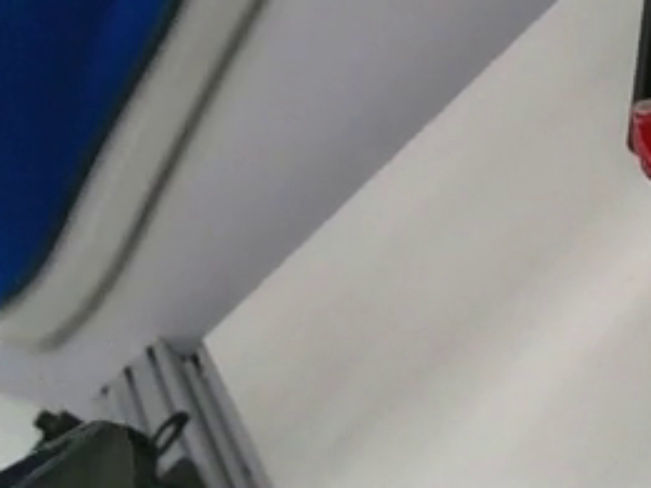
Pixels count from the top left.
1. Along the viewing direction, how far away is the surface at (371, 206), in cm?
89.1 centimeters
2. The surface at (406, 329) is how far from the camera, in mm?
731 millimeters
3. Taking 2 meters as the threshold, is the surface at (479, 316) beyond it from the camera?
no
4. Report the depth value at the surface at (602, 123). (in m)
0.738 meters
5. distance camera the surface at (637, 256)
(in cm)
61.8 centimeters
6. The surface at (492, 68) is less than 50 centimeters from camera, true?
no
